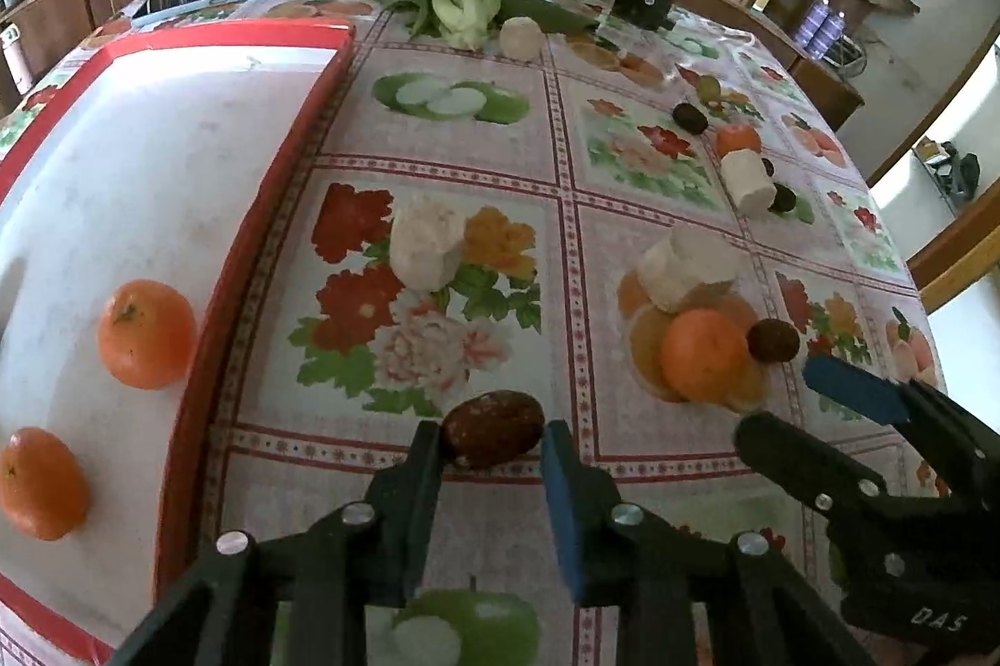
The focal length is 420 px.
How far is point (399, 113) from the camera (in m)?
0.190
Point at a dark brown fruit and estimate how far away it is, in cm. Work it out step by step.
Position in the image: (491, 428)
Edge pixels: (481, 395), (505, 460)
Span in the image = √((505 − 481)² + (460 − 395)²) = 69 px
Actual span ≈ 2.0 cm
Depth = focal length × actual span / span in the image = 420 × 2.0 / 69 = 12.2 cm
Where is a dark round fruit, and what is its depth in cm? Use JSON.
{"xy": [774, 341], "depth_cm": 16.3}
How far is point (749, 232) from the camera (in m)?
0.215
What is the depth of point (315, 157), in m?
0.166
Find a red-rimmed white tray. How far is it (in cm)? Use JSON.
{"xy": [158, 164], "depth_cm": 14.5}
